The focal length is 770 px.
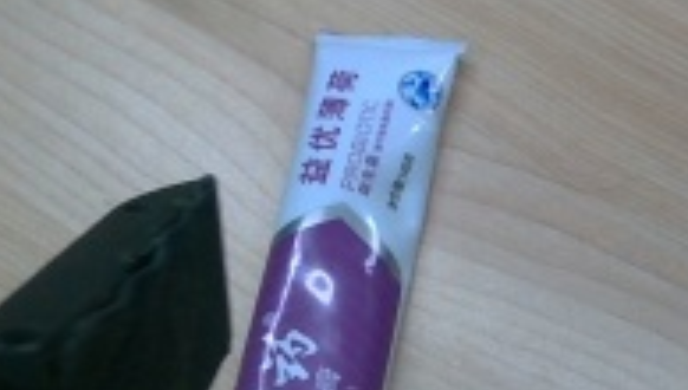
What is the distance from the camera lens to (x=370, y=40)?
232 mm

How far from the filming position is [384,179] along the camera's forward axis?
20.6 cm

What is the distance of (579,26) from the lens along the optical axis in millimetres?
233

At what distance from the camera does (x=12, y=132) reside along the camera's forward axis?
24.5cm

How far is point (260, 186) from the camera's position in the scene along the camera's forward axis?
0.23 meters

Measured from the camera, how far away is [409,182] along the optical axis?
210 mm

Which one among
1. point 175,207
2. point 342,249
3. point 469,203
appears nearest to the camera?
point 175,207

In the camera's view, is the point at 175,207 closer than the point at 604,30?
Yes

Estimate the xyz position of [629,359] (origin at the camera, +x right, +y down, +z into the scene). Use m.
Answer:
(0.075, 0.043, 0.194)

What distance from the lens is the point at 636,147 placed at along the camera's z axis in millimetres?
215

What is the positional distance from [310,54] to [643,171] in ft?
0.35

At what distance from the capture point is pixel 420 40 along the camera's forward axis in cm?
22.9

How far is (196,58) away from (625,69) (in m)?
0.13

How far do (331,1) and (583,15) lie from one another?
0.08 m

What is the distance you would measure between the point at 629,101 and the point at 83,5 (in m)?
0.17

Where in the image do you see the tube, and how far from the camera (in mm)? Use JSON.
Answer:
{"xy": [338, 327], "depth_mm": 188}

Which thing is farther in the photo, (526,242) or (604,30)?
(604,30)

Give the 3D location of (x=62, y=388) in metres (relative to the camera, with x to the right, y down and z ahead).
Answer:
(-0.022, 0.015, 0.066)
